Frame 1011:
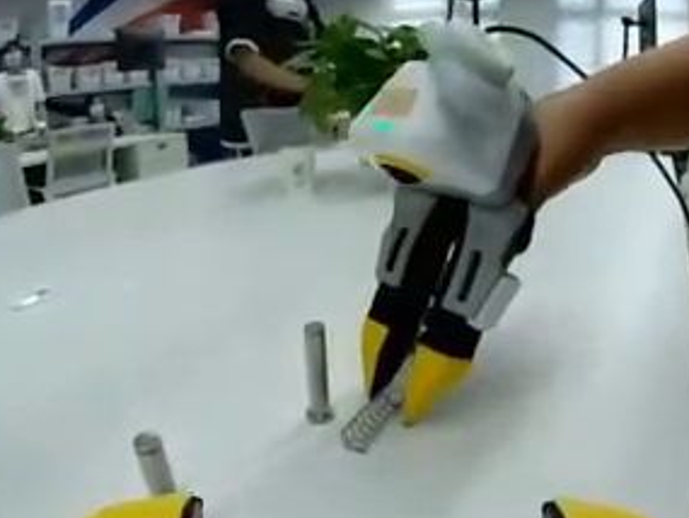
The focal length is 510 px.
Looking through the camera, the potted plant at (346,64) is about eight hundred forty millimetres away.
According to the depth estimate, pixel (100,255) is six hundred twenty-eight millimetres from the camera.
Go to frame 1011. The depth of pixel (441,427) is two hundred seventy-two millimetres.
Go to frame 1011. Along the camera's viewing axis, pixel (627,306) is four hundred eight millimetres out.
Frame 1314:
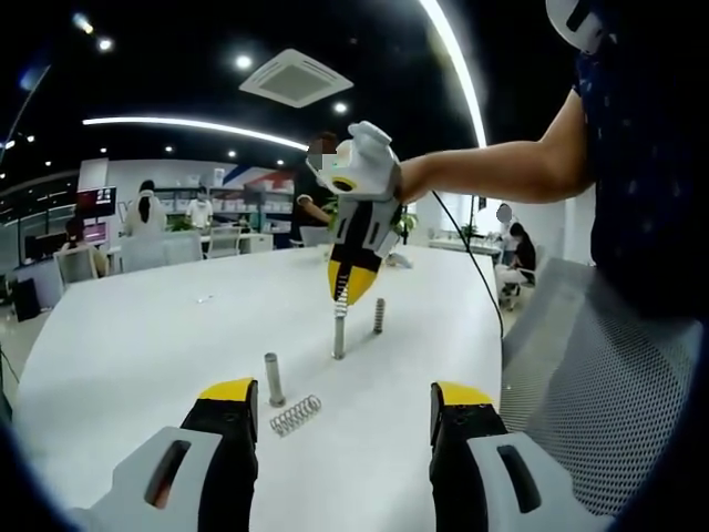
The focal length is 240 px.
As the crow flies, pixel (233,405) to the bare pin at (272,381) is one hundred thirty-one millimetres.
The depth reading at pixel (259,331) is three hundred sixty millimetres.
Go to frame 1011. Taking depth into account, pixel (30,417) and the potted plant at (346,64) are seven hundred forty-two millimetres apart.
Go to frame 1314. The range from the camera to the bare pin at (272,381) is one hundred ninety-three millimetres.
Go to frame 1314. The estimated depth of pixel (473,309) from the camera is four hundred ninety millimetres.
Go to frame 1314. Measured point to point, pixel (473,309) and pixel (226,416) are five hundred forty-three millimetres apart.
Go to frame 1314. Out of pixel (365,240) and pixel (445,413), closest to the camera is pixel (445,413).
